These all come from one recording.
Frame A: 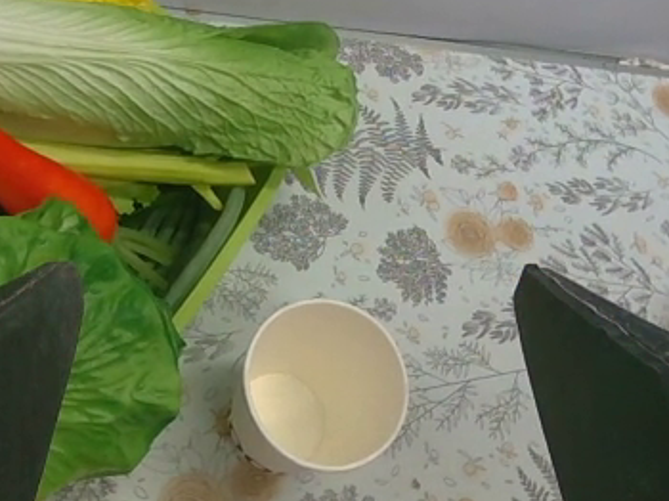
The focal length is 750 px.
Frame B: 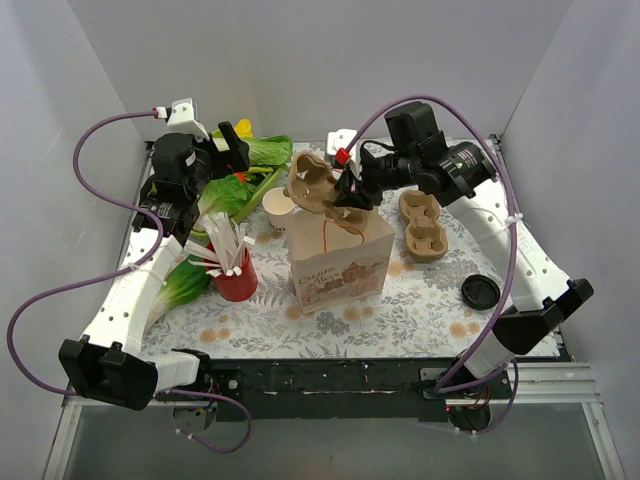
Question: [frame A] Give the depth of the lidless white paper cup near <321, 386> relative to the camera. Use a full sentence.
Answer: Measured from the camera, the lidless white paper cup near <321, 386> is 471 millimeters away.

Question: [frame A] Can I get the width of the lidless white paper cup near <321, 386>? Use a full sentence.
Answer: Width-wise, the lidless white paper cup near <321, 386> comes in at 92 millimeters.

